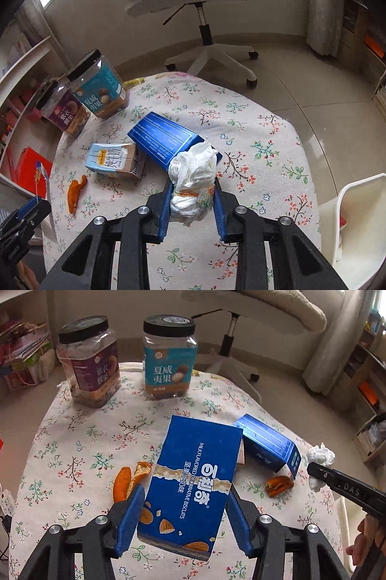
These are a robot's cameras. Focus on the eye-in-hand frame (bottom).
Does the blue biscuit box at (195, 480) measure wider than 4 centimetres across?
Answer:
yes
